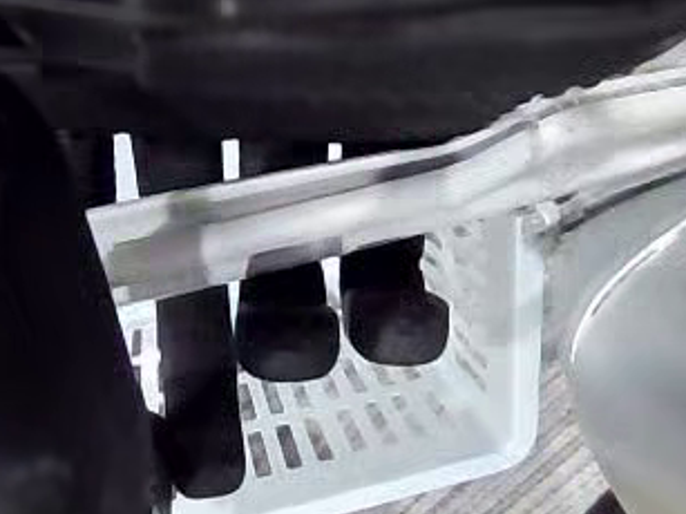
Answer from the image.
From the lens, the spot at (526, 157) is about 88 millimeters away.
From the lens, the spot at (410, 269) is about 122 millimeters away.
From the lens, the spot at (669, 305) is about 112 millimeters away.
